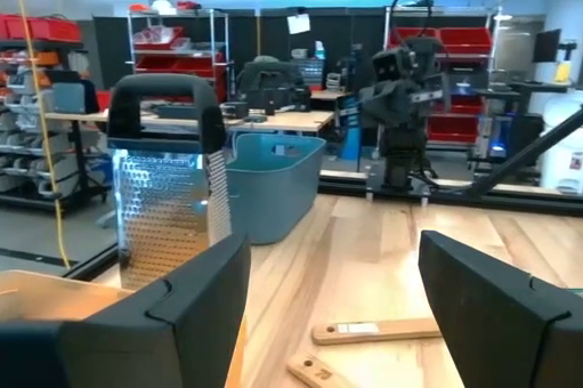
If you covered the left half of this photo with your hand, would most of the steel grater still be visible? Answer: no
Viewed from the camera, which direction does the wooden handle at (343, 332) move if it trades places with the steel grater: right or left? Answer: left
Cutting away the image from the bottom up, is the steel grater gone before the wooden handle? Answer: no
